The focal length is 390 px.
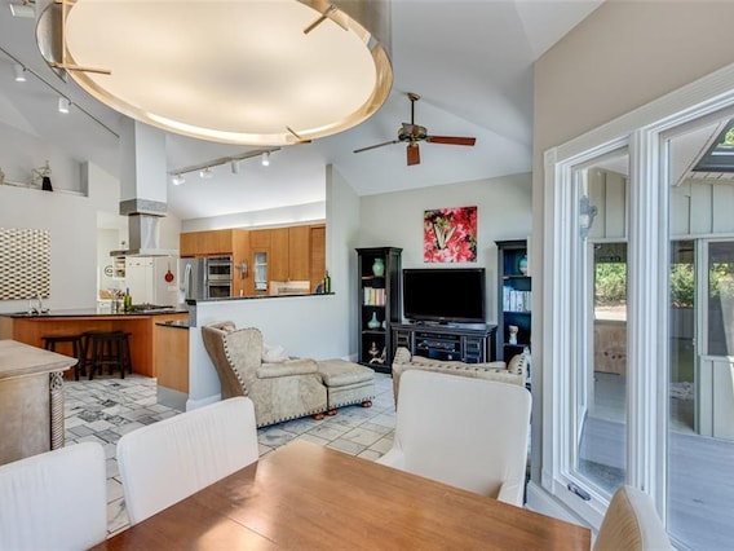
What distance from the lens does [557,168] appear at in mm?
2275

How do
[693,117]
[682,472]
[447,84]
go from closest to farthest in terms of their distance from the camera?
[693,117] → [682,472] → [447,84]

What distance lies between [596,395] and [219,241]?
7.22 metres

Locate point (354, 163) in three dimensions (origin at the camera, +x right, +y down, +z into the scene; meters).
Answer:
(-0.19, -1.69, 5.93)

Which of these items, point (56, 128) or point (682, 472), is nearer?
point (682, 472)

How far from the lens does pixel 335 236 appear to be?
6033mm

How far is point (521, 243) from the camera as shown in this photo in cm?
483

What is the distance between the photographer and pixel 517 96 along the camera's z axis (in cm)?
306

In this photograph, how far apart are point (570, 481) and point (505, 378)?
620 millimetres

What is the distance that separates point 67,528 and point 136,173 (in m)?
4.12

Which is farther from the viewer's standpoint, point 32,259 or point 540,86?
point 32,259

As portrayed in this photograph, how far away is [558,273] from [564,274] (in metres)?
0.03

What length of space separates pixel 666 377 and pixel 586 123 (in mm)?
1261

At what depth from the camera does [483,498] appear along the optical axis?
122cm

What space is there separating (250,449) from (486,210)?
4.60 m

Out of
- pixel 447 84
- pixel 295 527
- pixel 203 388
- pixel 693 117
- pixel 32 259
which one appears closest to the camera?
pixel 295 527

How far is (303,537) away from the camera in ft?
3.36

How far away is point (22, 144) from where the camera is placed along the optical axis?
6.24 m

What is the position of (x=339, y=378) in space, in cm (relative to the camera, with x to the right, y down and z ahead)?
(-28, 103, 395)

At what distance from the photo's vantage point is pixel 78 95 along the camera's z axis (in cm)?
507

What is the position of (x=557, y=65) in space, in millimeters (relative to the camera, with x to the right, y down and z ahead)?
(1069, -1180, 2222)

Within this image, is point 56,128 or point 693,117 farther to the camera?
point 56,128

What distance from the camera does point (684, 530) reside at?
1723mm
